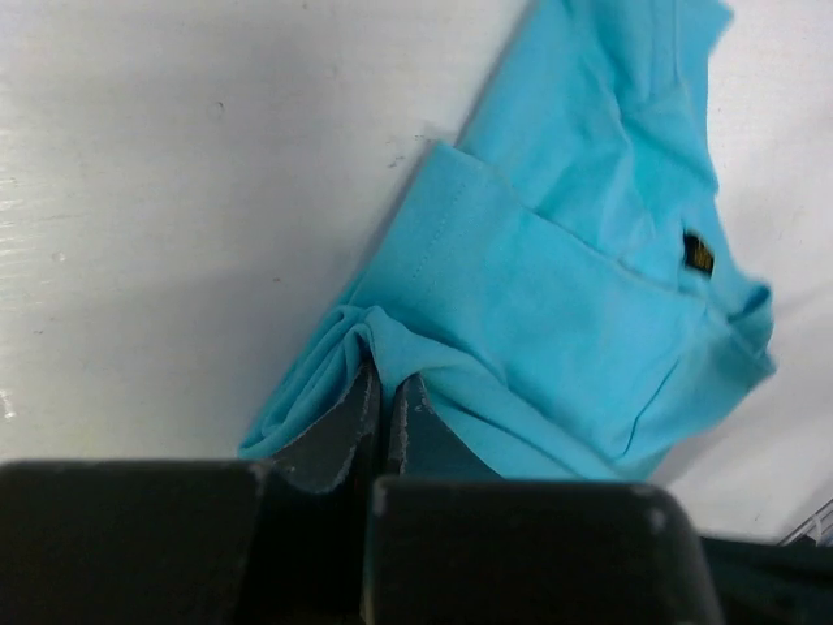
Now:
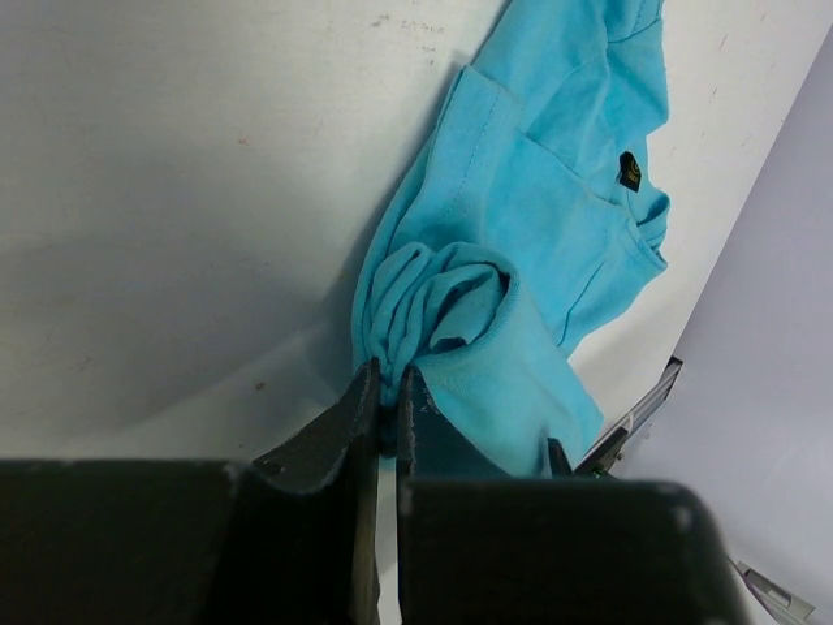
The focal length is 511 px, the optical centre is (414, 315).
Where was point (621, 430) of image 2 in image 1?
[805, 538]
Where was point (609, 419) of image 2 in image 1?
[779, 529]
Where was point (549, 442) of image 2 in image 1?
hidden
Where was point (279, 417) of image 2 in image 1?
hidden
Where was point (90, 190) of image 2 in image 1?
[145, 337]
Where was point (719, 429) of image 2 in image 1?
out of view
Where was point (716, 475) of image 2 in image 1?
out of view
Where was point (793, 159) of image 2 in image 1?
out of view
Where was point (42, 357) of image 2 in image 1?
hidden
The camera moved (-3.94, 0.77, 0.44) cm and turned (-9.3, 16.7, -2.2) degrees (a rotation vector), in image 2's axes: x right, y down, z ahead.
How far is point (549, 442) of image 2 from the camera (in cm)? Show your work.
Match in image 1: hidden, so can't triangulate
Depth ≈ 19.3 cm
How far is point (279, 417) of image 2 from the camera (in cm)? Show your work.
Match in image 1: hidden, so can't triangulate
Depth ≈ 17.0 cm
